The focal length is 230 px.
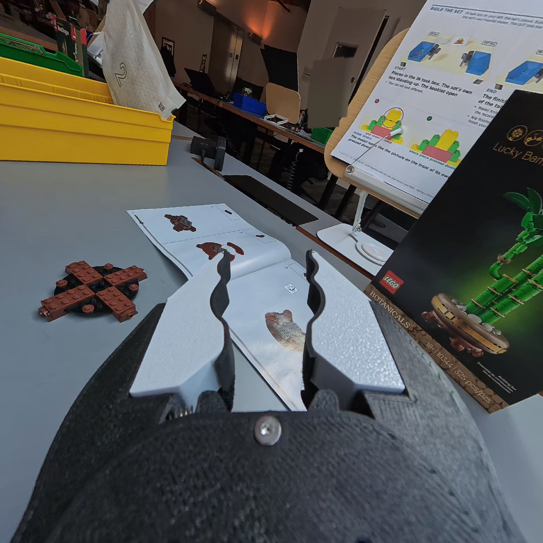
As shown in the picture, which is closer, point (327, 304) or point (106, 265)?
point (327, 304)

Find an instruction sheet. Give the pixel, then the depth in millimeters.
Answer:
(426, 102), 333 millimeters

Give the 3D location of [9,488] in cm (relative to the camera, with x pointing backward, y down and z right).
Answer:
(-11.7, 11.2, -13.5)

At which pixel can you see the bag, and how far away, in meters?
(132,58), 0.429 meters

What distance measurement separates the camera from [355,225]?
50.4cm

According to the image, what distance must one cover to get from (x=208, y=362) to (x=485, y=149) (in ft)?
1.007

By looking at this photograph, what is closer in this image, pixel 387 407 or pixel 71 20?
pixel 387 407

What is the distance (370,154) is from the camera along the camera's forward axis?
367 mm

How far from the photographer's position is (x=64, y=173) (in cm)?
36.5

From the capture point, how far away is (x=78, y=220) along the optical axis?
289 mm

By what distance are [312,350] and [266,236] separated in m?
0.332

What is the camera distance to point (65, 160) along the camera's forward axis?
1.269 ft

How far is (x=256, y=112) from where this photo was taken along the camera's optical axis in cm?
225.6

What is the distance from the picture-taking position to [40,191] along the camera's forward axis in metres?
0.311

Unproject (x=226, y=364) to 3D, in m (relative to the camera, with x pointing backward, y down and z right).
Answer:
(-0.075, 0.031, -0.015)

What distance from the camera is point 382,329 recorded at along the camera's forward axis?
80 mm

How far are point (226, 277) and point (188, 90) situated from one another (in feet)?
9.292

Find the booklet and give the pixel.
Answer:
(235, 264)

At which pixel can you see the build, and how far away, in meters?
(92,289), 0.214 meters

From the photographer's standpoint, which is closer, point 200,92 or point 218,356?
point 218,356

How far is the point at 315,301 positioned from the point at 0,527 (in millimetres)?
184
